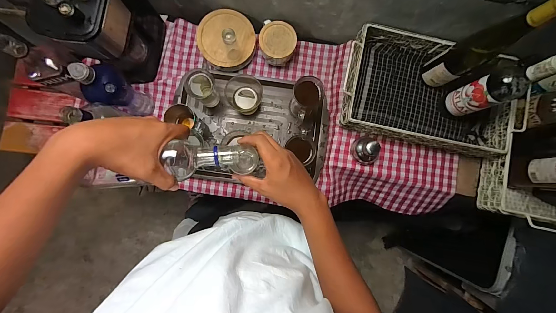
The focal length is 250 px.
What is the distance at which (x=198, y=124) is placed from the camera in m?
0.624

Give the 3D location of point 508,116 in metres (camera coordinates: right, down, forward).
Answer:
(0.574, -0.101, 0.631)

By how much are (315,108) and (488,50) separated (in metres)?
0.399

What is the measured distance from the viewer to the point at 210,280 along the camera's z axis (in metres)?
0.277

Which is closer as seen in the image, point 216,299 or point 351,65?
point 216,299

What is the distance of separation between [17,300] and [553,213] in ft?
7.150

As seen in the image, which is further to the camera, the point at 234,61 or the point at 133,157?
the point at 234,61

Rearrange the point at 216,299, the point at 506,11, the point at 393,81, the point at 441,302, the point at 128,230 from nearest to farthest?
the point at 216,299 → the point at 506,11 → the point at 393,81 → the point at 441,302 → the point at 128,230

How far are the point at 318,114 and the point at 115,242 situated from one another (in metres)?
1.288

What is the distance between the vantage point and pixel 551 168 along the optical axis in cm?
56.2

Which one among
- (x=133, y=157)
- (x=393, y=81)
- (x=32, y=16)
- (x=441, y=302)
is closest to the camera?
(x=133, y=157)

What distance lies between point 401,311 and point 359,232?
41.9 centimetres

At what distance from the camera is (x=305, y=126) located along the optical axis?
73.2 centimetres

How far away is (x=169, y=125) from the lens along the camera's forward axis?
33.7cm

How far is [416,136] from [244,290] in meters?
0.552

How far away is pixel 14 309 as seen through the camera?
1244mm

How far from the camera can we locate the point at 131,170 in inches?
11.37

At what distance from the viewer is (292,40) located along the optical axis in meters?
0.666

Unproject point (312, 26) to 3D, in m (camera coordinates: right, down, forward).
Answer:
(0.093, -0.351, 0.683)

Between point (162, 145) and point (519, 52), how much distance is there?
816 mm

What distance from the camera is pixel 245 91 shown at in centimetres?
66.8

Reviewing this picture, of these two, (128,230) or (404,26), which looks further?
(128,230)

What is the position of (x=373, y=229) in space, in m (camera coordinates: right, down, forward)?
(0.530, 0.402, 1.398)
